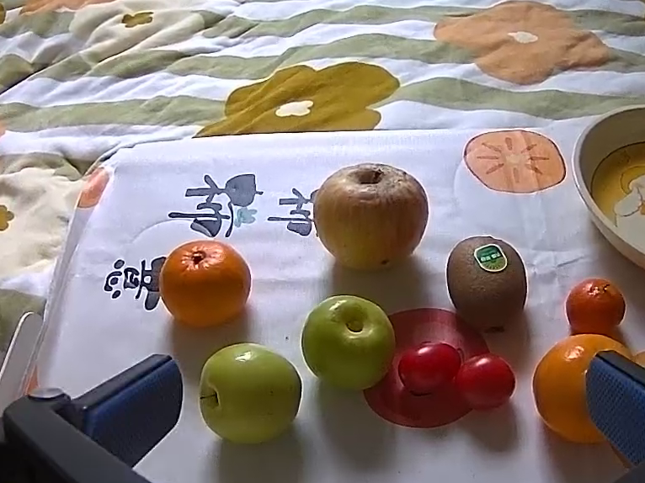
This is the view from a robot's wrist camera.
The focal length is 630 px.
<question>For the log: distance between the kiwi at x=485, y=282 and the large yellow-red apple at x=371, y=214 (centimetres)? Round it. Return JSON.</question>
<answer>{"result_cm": 8}</answer>
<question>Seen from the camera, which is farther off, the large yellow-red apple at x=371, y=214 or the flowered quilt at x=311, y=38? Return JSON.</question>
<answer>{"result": "flowered quilt"}</answer>
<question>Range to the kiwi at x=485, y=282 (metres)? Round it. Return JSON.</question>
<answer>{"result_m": 0.37}</answer>
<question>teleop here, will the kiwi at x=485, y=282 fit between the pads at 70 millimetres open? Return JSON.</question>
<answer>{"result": true}</answer>
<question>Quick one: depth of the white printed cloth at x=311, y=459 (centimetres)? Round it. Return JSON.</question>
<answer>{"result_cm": 32}</answer>
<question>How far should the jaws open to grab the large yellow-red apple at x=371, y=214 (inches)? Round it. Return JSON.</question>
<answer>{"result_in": 3}</answer>
